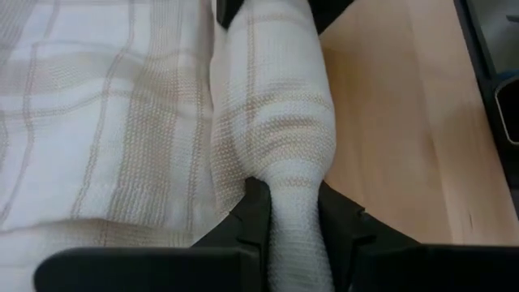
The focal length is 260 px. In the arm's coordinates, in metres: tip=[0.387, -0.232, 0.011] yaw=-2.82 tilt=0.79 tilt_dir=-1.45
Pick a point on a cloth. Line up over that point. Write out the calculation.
Cloth: at (279, 122)
Where the gripper would land: (286, 194)
Gap right in the image: about -0.009 m
Gap up in the image: about 0.020 m
Image right, in the arm's axes = (cos(yaw), sin(yaw)) = (cos(-2.82), sin(-2.82)) = (-0.949, -0.316)
Image up, in the arm's axes = (-sin(yaw), cos(yaw)) = (0.316, -0.949)
Move = gap right * image right + gap up * image up = -0.009 * (-0.949, -0.316) + 0.020 * (0.316, -0.949) = (0.015, -0.016) m
New position = tip + move = (0.387, -0.232) + (0.015, -0.016) = (0.402, -0.248) m
Length of the move = sqrt(0.015^2 + (-0.016)^2) = 0.022 m
Lined up to begin with (within 0.02 m)? 0.022 >= 0.02, so no
